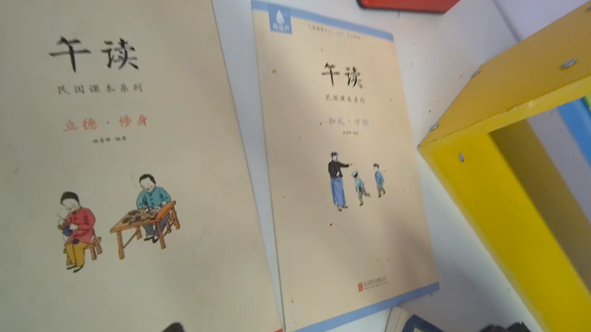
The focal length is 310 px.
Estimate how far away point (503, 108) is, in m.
0.254
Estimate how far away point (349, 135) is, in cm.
28.9
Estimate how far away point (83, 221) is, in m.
0.176
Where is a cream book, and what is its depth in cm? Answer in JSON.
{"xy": [351, 227], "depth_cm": 26.8}
